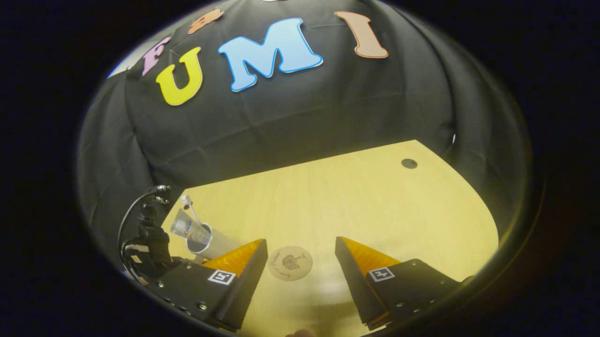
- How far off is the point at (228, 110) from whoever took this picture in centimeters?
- About 51 cm from the camera.
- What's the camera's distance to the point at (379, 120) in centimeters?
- About 51 cm from the camera.
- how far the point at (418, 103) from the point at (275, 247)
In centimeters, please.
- Roughly 75 cm.
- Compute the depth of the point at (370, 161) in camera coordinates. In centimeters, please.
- It's 47 cm away.
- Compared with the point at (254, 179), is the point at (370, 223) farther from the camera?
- No.
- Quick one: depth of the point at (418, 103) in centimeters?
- Roughly 41 cm from the viewpoint.
